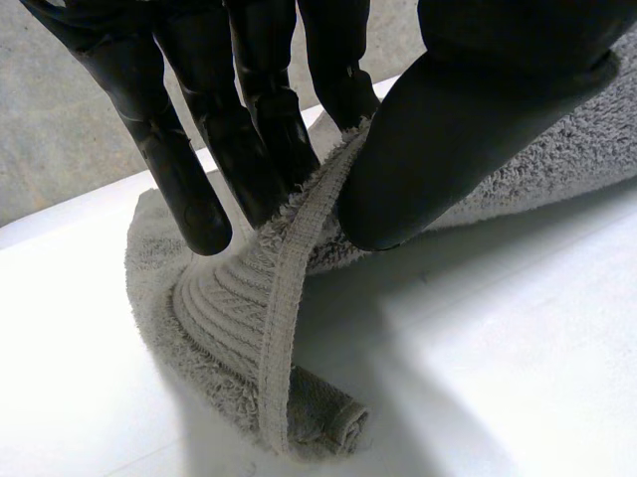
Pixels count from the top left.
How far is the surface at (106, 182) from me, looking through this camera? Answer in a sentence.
From the viewpoint of this photo, the surface at (106, 182) is 0.60m away.

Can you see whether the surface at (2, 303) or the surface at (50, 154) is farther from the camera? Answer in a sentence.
Measured from the camera, the farther of the surface at (2, 303) and the surface at (50, 154) is the surface at (50, 154).

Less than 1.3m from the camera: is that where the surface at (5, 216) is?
yes

